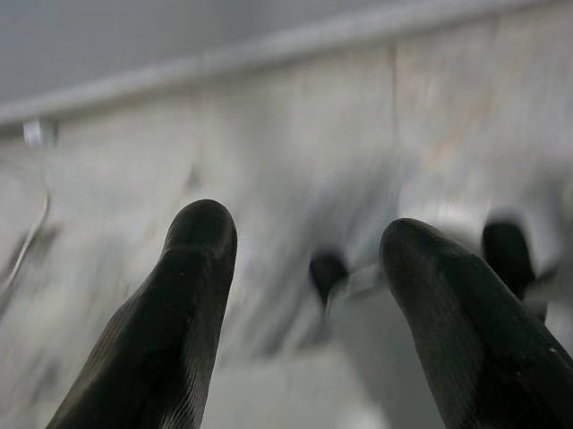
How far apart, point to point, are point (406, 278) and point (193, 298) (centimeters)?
~5.3 centimeters

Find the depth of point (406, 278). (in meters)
~0.089 meters

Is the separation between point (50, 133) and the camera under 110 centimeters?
yep

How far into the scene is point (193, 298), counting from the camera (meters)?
~0.063 meters

